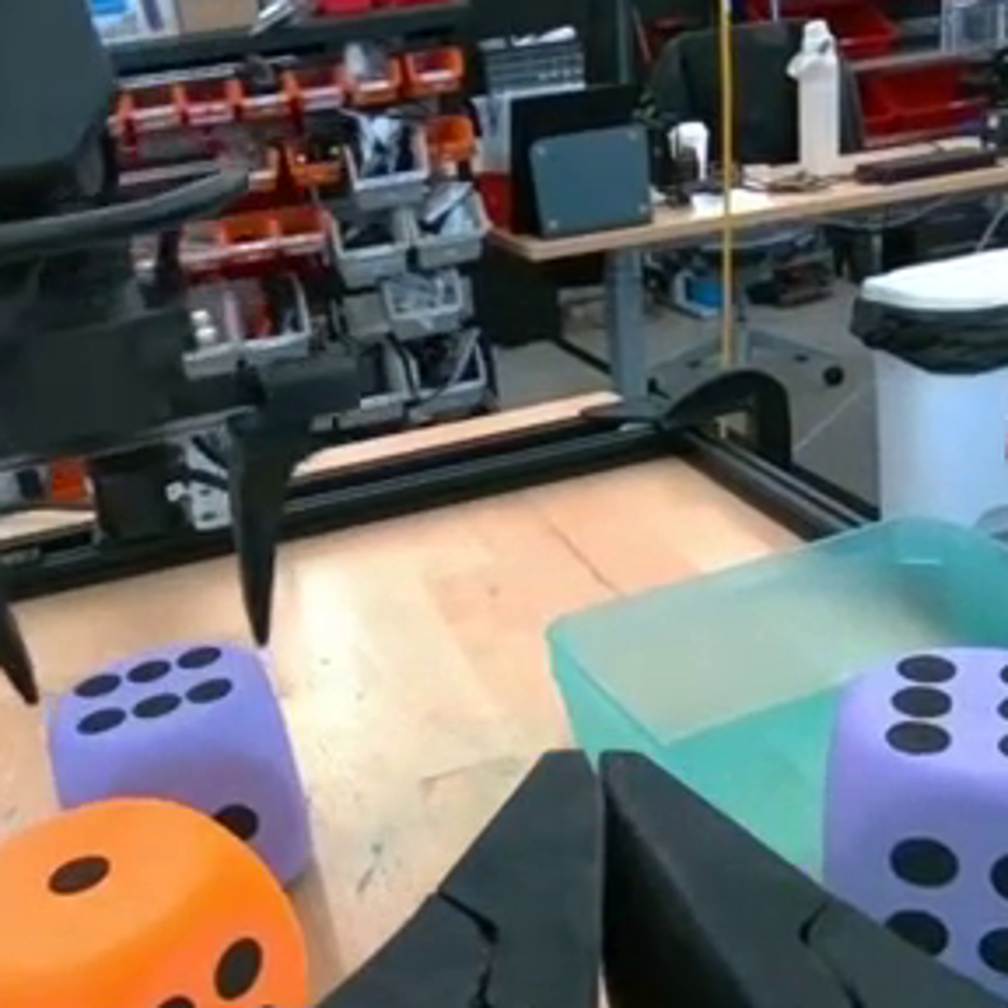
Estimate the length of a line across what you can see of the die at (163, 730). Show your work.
Real size ≈ 9.3 cm
Endpoints: (65, 697), (300, 777)
Apparent size = √((300 − 65)² + (777 − 697)²) = 248 px
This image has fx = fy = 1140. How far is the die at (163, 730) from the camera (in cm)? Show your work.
Distance from the camera = focal length × real size ÷ apparent size = 1140 × 9.3 ÷ 248 = 42.8 cm
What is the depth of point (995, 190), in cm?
280.4
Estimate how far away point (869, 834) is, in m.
0.321
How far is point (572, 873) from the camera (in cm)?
7.8
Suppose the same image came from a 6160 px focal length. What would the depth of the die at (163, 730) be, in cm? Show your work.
Distance from the camera = focal length × real size ÷ apparent size = 6160 × 9.3 ÷ 248 = 231.0 cm
